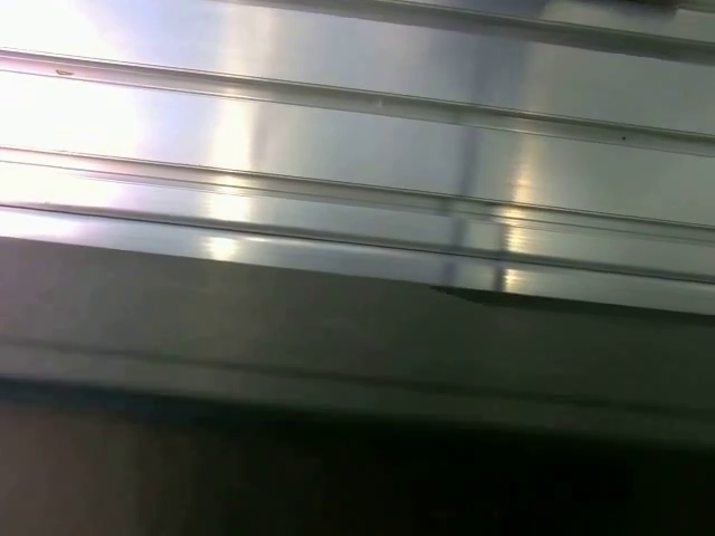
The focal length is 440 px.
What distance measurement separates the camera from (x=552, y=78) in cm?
18.7

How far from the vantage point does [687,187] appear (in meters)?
0.194

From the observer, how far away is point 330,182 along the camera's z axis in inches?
7.46

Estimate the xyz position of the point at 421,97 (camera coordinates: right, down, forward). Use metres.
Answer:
(0.027, -0.074, 0.185)

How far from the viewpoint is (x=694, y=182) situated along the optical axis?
0.194 metres

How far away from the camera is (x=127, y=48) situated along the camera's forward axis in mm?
178

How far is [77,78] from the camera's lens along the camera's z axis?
0.178 metres

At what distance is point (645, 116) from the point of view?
18.9 centimetres

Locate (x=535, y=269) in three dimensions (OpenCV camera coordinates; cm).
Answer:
(8.1, -0.2, 20.0)

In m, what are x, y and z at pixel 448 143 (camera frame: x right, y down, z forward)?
(0.039, -0.056, 0.188)

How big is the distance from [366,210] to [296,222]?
0.031 metres

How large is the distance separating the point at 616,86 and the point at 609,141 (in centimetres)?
2.3

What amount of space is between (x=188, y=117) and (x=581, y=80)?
0.548 ft

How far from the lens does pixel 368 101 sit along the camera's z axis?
186mm

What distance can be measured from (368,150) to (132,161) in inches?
3.88

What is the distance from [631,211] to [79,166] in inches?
9.45

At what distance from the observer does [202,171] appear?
0.614 feet
